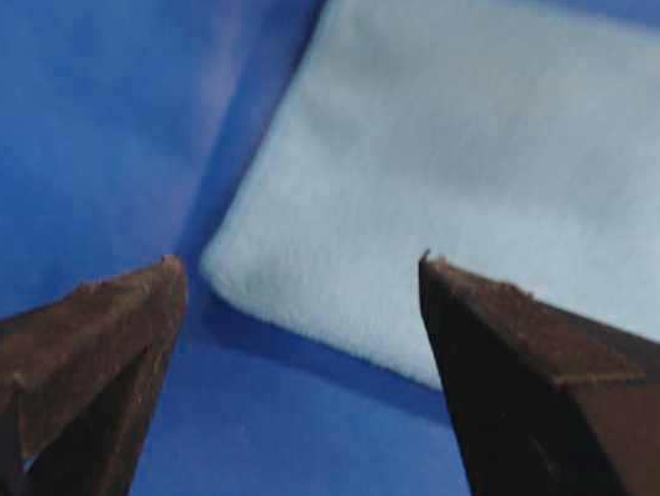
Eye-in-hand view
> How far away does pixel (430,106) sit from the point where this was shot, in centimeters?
26.7 cm
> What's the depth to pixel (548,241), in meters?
0.247 m
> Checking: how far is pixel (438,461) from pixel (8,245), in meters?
0.150 m
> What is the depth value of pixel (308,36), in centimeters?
28.6 cm
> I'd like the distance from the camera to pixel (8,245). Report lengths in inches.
9.8 in
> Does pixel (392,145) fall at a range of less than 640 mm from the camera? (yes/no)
Yes
